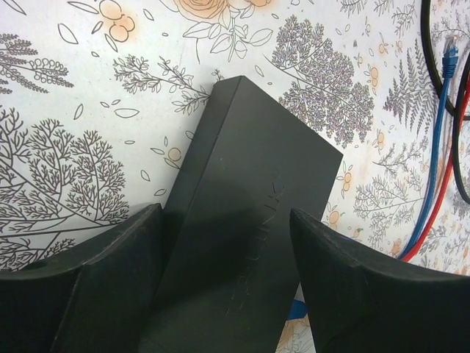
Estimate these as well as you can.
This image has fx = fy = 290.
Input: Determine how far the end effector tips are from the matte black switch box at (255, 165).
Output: roughly 30mm
